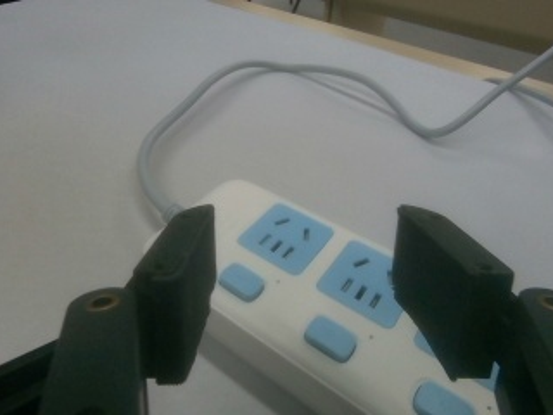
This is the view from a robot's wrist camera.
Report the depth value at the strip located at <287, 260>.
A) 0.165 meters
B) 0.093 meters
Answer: A) 0.165 meters
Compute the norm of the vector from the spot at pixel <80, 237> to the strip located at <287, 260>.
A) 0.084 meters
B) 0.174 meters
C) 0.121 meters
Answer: C) 0.121 meters
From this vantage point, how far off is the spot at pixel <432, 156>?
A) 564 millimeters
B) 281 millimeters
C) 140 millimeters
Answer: B) 281 millimeters
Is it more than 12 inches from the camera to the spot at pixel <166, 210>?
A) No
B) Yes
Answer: A) No
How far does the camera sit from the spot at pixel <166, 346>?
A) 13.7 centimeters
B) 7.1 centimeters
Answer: B) 7.1 centimeters
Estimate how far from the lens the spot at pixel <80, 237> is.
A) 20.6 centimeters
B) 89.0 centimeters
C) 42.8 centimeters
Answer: A) 20.6 centimeters
